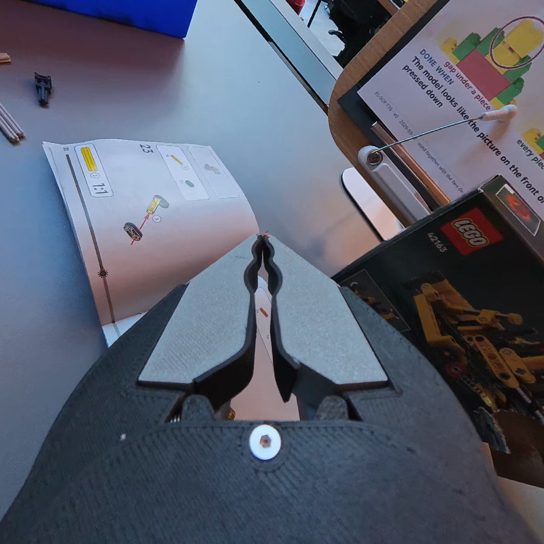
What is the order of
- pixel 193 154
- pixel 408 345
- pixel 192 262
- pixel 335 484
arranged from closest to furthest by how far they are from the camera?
pixel 335 484
pixel 408 345
pixel 192 262
pixel 193 154

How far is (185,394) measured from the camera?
0.063 m

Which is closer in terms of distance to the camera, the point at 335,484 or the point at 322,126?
the point at 335,484

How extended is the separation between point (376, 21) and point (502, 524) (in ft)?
6.497

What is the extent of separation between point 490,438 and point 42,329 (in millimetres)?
251

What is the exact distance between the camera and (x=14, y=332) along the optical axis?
0.379 ft

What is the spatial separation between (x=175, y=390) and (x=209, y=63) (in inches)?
13.37

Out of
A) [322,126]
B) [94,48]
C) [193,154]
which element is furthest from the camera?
[322,126]

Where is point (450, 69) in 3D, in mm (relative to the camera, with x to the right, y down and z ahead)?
(130, -148, 191)

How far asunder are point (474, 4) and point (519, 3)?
0.084 ft

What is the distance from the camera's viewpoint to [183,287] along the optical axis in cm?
9.5

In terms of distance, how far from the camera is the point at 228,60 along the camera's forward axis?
0.988ft

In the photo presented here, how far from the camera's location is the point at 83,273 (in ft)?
0.454

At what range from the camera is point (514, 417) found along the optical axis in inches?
6.50

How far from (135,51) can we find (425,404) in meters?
0.330

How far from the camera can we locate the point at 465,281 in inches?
6.02

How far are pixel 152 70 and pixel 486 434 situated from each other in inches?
14.87

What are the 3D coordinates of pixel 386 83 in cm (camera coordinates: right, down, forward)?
(8.9, -14.8, 20.3)

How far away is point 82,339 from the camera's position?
5.00 inches

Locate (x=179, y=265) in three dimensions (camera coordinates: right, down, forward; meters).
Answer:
(-0.052, -0.004, 0.145)

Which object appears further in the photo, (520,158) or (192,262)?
(520,158)

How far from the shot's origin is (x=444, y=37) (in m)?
0.187
